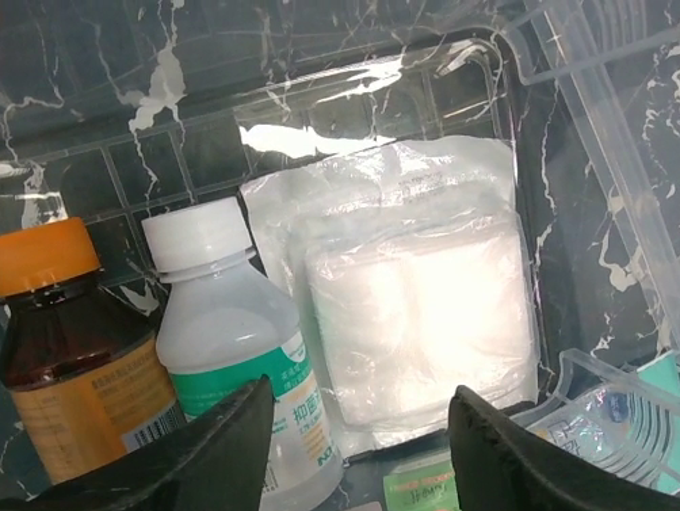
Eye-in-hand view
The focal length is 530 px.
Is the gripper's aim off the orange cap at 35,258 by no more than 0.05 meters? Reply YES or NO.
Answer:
NO
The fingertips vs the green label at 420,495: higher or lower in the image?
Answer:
higher
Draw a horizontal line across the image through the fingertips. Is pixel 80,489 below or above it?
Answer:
below
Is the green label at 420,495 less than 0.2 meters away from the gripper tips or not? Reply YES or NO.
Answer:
YES
